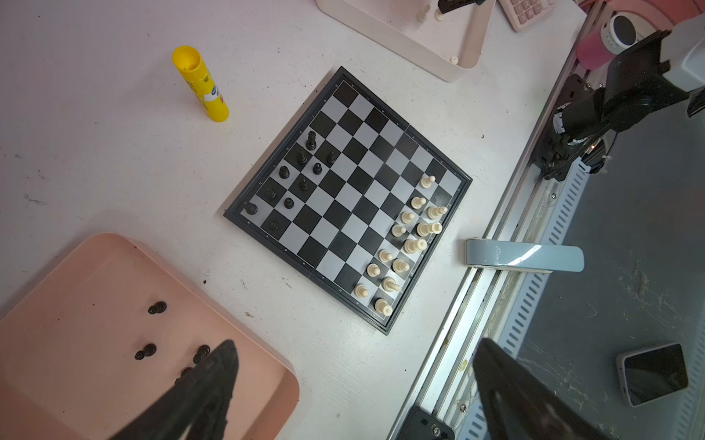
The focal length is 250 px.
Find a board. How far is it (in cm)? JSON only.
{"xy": [331, 234], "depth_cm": 31.9}
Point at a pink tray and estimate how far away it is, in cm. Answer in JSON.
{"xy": [77, 387], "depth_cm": 26.1}
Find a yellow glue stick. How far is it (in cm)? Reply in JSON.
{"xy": [187, 58], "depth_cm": 23.7}
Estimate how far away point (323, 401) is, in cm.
31.4
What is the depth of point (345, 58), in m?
0.374
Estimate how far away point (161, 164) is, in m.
0.304
